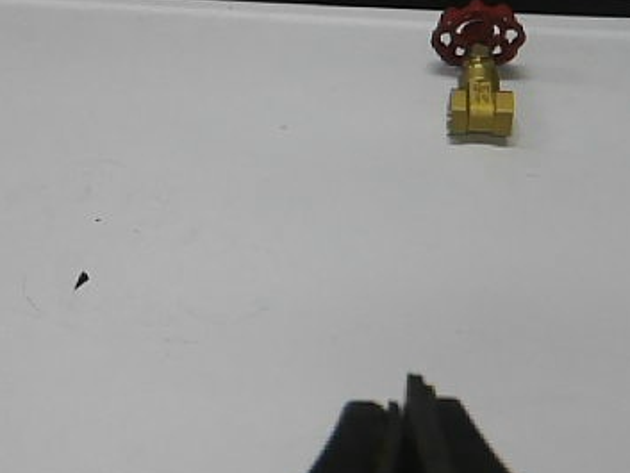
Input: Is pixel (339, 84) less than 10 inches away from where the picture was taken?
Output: nope
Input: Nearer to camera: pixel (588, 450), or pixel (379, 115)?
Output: pixel (588, 450)
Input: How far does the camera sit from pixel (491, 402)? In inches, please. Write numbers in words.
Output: fourteen inches
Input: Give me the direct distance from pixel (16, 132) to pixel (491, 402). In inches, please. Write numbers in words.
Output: eleven inches
